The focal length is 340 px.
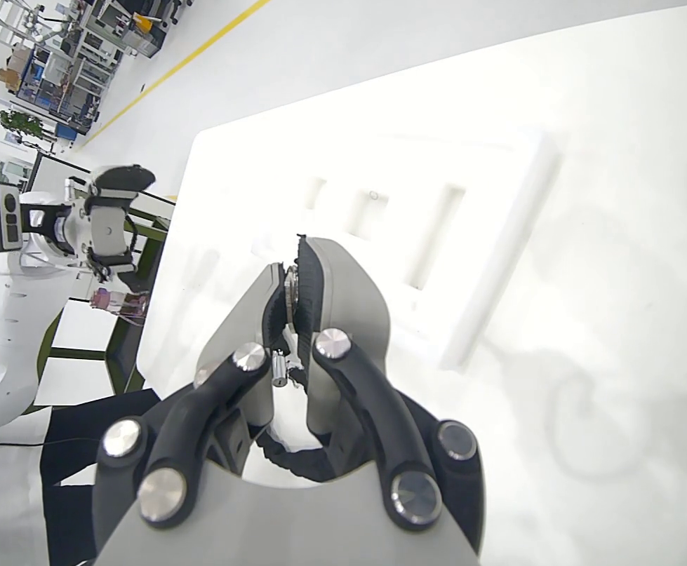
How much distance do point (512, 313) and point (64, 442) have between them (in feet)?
3.070

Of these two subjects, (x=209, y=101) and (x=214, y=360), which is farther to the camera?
(x=209, y=101)

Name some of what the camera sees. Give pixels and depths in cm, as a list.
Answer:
- white foam tray (483, 237): 27.7 cm

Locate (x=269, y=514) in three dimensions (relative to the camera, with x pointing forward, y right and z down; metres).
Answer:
(0.057, -0.013, 0.040)

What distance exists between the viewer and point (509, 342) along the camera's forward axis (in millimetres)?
290

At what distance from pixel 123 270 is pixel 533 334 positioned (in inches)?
16.08

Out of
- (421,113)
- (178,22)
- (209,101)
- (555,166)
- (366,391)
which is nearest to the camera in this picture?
(366,391)

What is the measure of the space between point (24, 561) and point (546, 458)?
86.4cm

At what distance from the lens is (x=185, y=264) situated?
67.6 cm

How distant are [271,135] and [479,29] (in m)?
0.942

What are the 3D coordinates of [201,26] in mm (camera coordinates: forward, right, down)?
(2750, -1297, -2355)

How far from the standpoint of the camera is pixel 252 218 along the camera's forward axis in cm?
54.2

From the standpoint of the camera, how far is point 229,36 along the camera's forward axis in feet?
7.545

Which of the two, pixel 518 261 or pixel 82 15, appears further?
pixel 82 15

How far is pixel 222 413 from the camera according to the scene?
2.92 inches

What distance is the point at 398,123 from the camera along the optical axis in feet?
1.249

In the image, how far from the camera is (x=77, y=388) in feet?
8.668

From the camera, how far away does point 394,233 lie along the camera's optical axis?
0.337 m
